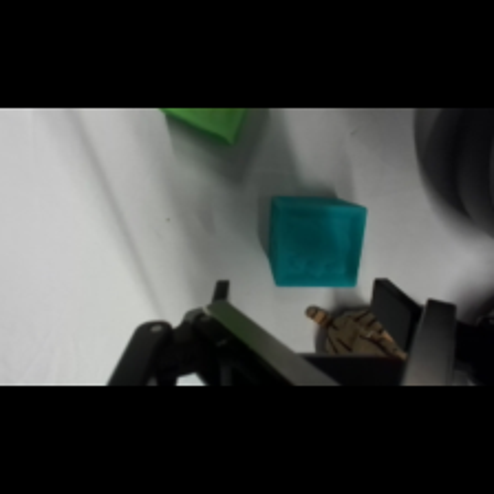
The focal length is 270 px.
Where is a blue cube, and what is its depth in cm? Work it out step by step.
Location: (314, 241)
Endpoints: (272, 241), (360, 244)
Size in the image = sqrt((360 - 272)**2 + (244 - 241)**2) = 88 px
Real size ~ 5.7 cm
Distance from the camera = focal length * real size / size in the image = 270 * 5.7 / 88 = 17.5 cm
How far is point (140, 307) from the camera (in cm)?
23.7
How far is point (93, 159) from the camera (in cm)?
20.5
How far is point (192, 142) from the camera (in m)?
0.203
